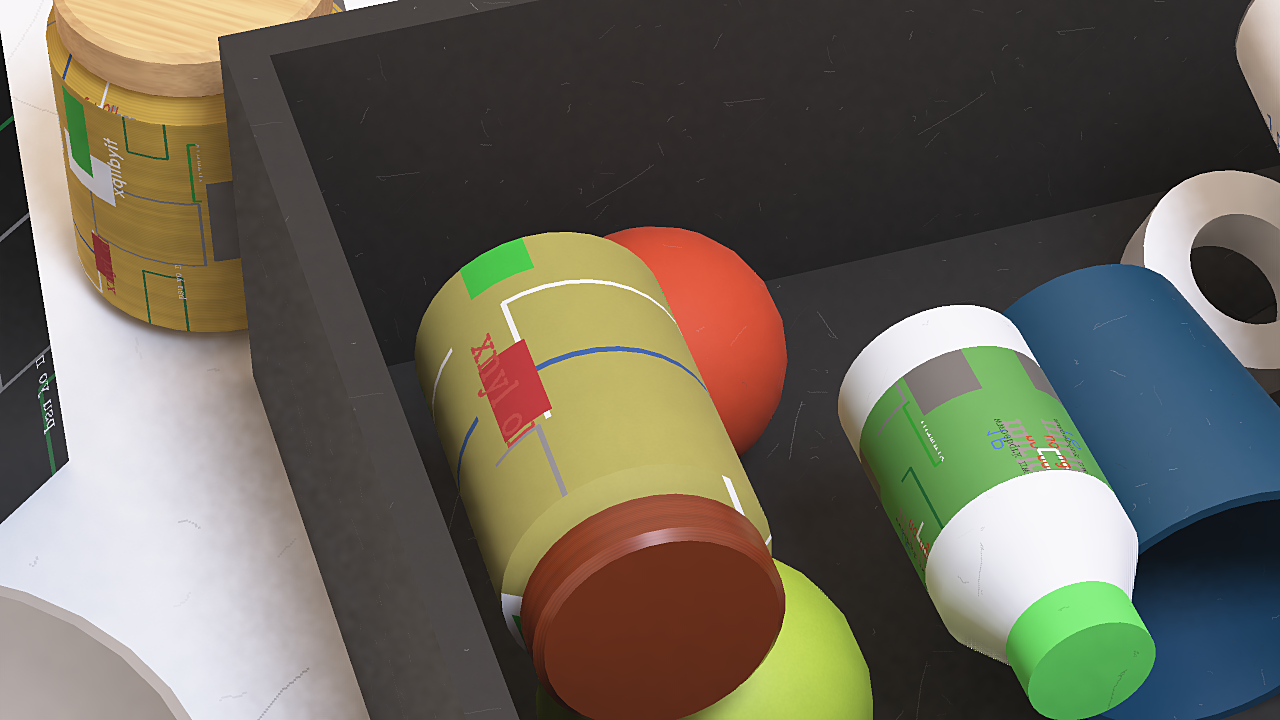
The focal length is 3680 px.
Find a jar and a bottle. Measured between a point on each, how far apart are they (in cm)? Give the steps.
Jar: pixel (599, 479), depth ~ 77.2 cm
Bottle: pixel (1000, 506), depth ~ 81.0 cm
Gap across the image ~ 8.8 cm
Depth gap = 81.0 - 77.2 = 3.8 cm
Total distance = sqrt(gap across the image**2 + depth gap**2) = sqrt(8.8**2 + 3.8**2) = 9.6 cm
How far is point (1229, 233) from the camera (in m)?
0.973
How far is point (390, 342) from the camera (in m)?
0.975
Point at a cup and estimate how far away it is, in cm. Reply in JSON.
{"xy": [1171, 475], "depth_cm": 84.8}
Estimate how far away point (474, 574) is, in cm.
93.2
